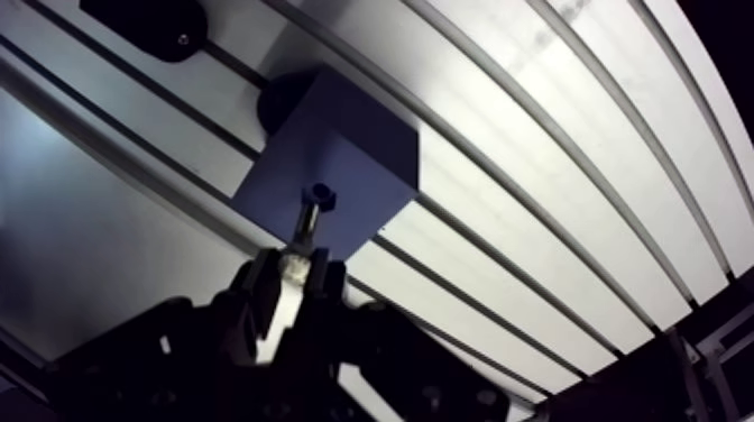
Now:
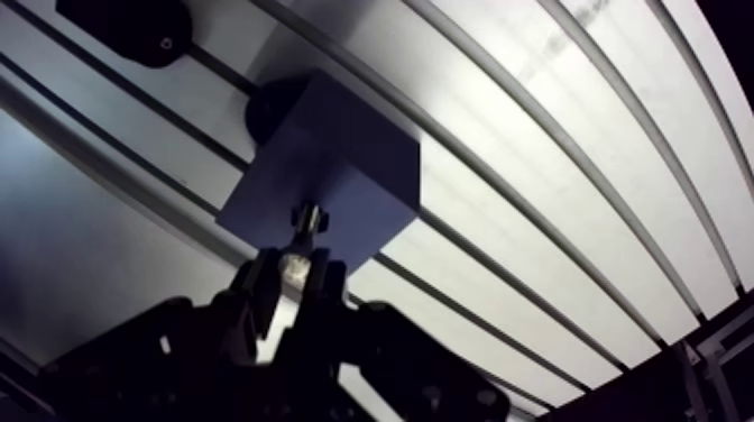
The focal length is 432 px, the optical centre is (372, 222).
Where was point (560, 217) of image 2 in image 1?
[551, 201]
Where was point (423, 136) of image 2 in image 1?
[421, 125]
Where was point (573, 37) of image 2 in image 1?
[559, 32]
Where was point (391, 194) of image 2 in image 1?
[392, 174]
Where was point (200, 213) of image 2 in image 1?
[211, 202]
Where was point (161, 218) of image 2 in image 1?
[174, 206]
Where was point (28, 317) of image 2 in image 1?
[37, 309]
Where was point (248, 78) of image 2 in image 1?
[260, 72]
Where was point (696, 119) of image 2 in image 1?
[677, 108]
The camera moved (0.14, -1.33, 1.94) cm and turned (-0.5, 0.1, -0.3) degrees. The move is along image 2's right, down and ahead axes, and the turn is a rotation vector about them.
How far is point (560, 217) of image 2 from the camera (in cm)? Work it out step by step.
Match in image 1: (551, 201)
Lens distortion: too large to triangulate
Estimated depth: about 27.2 cm
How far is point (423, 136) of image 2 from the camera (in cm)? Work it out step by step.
Match in image 1: (421, 125)
Lens distortion: small
Without the rotation = (421, 125) rotated by (0.5, -0.1, 0.3) degrees = (421, 121)
Parallax in y = 121 - 136 = -15 px
Pixels from centre = 121 - 222 = -101 px
Depth = (focal length * move down - pixels from centre * move ahead) / parallax = (432 * (-1.33) - (-101) * 1.94) / (-15) = (-574.56 - (-195.94)) / (-15) = -378.62 / (-15) = 25.2 cm
